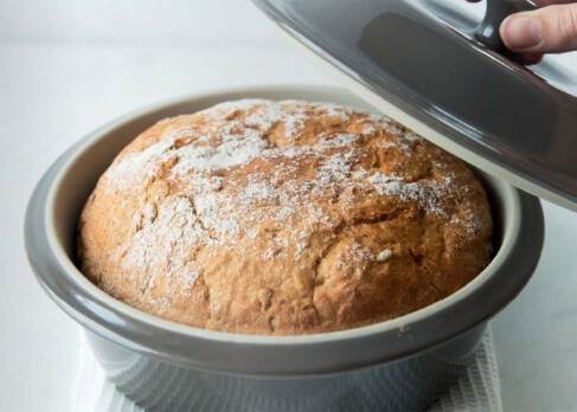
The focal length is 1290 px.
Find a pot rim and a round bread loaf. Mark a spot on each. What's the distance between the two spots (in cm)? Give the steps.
Pot rim: at (274, 348), depth ≈ 60.0 cm
Round bread loaf: at (284, 220), depth ≈ 65.7 cm
Difference in the image plane ≈ 5.9 cm
Depth difference = 65.7 - 60.0 = 5.7 cm
Total distance = √(difference in the image plane² + depth difference²) = √(5.9² + 5.7²) = 8.2 cm
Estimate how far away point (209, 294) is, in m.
0.639
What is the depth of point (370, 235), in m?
0.657
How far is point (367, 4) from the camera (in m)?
0.638
